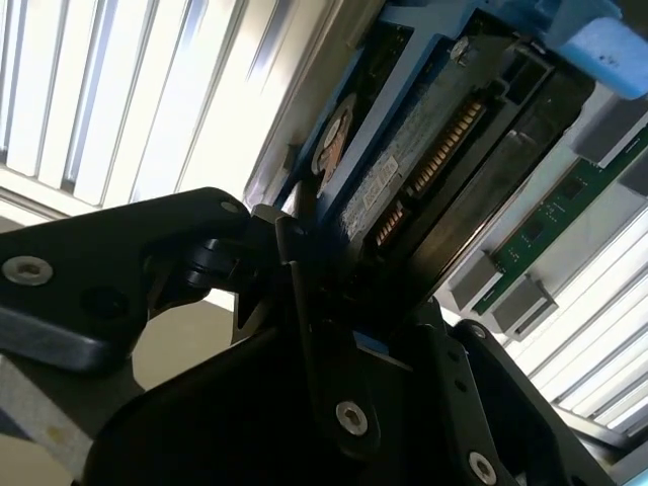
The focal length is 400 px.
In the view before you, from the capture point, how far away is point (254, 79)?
21.4cm

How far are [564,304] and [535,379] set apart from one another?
7.5 centimetres

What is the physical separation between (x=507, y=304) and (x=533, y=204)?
2.61 inches

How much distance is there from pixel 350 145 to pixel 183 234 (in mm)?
70

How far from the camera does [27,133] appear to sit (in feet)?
0.772

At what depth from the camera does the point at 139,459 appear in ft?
0.177

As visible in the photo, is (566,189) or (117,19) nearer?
(117,19)

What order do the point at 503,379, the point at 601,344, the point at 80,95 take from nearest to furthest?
1. the point at 503,379
2. the point at 80,95
3. the point at 601,344

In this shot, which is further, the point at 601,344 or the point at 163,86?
the point at 601,344

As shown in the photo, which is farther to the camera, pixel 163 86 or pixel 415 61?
pixel 163 86

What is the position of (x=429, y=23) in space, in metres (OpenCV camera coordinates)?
(0.031, -0.063, 0.115)

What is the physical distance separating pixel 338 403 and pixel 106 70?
22.4 centimetres

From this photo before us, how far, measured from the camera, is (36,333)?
60 millimetres

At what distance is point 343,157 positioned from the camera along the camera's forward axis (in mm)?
142

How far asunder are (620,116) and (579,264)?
9.5 cm

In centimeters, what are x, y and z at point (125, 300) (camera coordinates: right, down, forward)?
(-3.5, 1.0, 7.0)

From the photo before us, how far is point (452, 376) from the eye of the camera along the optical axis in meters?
0.088

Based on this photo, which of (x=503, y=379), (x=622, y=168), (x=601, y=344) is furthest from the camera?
(x=601, y=344)

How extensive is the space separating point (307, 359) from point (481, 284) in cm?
19.4

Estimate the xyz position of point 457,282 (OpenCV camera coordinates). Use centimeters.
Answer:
(8.6, 2.7, 25.6)

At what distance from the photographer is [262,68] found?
21.0cm

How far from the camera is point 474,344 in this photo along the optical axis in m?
0.113

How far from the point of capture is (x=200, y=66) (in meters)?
0.211
